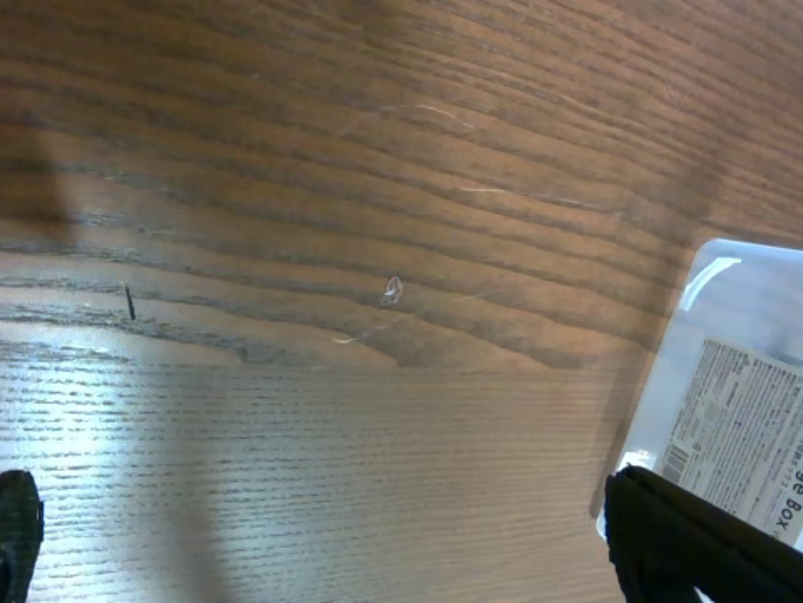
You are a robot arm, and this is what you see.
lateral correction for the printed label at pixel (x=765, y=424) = right
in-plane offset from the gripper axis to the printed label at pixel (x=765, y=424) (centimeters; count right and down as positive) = (16.4, 6.2)
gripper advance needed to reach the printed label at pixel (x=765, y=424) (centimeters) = 9.6
